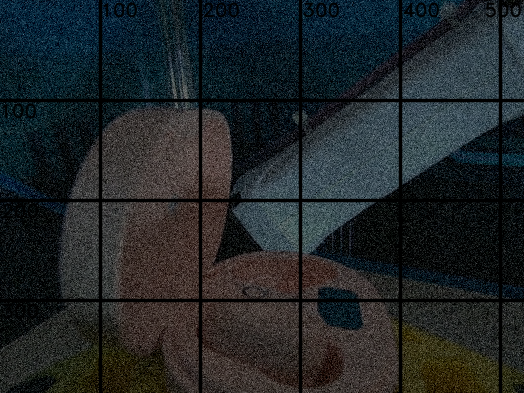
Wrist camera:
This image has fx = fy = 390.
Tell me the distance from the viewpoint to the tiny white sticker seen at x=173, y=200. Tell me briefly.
0.079 metres, roughly.
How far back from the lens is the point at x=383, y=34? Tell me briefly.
0.599 metres or so.
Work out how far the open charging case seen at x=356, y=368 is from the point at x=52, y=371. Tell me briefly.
Somewhere around 0.049 metres.
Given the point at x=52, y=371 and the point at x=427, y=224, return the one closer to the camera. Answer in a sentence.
The point at x=52, y=371 is closer to the camera.
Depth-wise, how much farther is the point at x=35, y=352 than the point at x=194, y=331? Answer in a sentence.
It's 0.497 metres deeper.
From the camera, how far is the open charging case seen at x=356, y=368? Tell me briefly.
Around 0.055 metres.
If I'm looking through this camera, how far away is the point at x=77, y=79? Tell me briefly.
Looks like 0.636 metres.
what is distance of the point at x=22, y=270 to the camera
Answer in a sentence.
It's roughly 0.590 metres from the lens.
